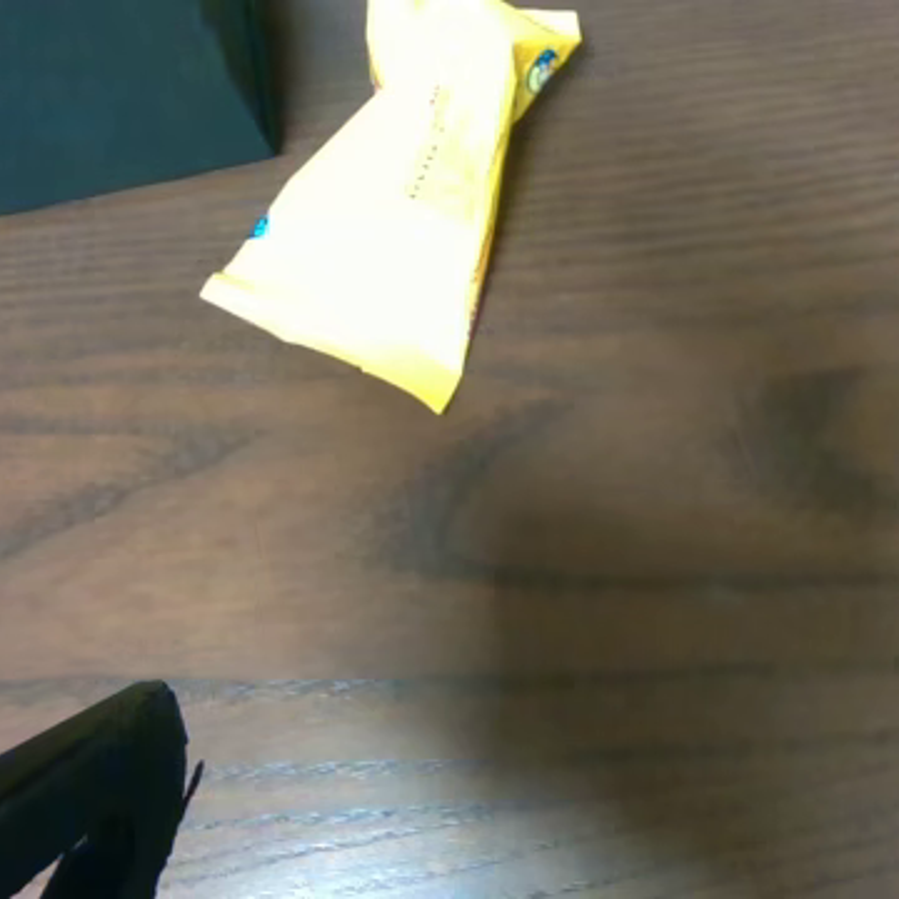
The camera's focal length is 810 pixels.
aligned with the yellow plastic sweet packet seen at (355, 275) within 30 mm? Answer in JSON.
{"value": false}
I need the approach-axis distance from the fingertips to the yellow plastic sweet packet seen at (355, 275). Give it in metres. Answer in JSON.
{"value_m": 0.13}
